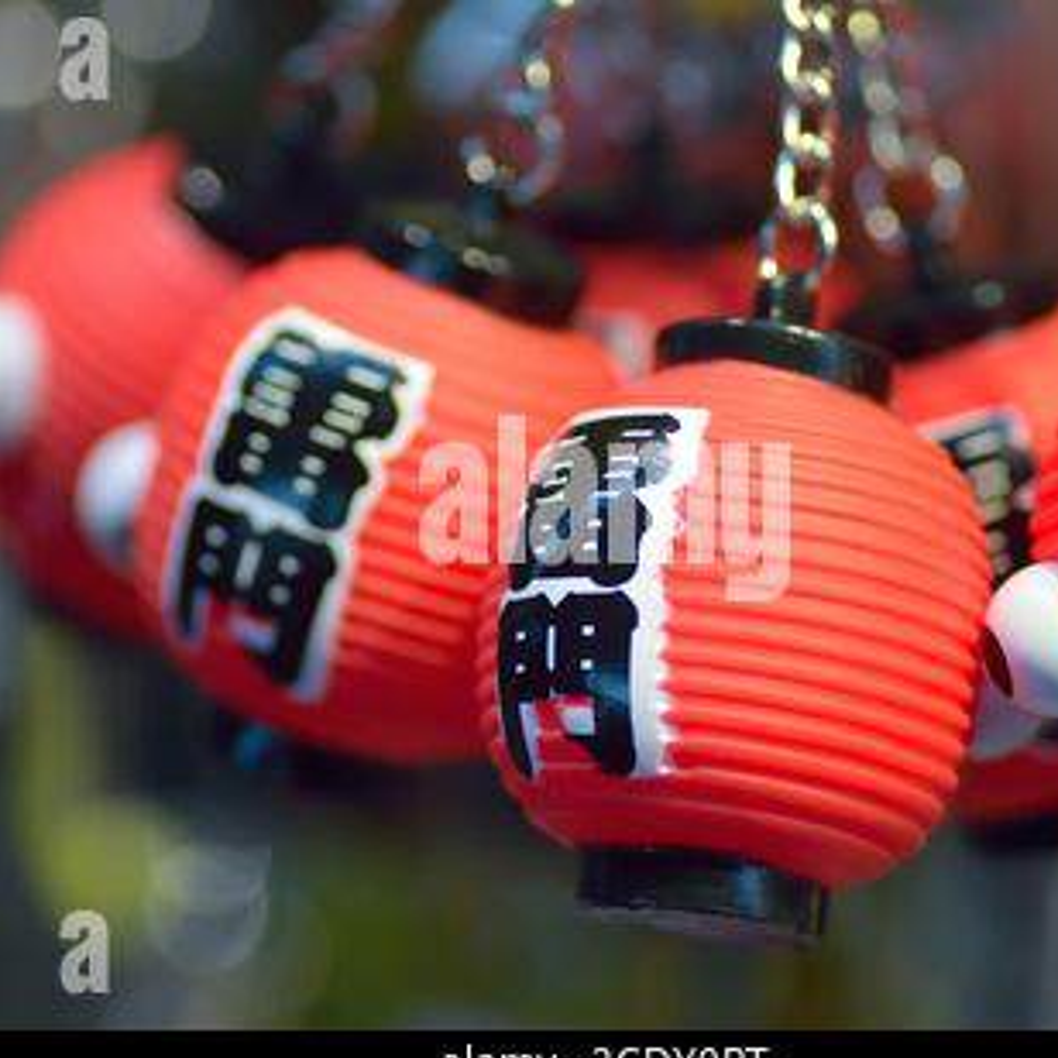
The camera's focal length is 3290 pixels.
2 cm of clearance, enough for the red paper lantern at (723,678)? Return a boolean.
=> False
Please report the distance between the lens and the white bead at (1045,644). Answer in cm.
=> 21.4 cm.
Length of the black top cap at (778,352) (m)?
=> 0.016 m.
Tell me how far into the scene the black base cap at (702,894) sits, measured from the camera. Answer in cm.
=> 21.7 cm.
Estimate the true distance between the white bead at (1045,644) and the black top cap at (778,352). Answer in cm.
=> 2.8 cm.
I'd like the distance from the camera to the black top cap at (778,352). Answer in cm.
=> 22.4 cm.
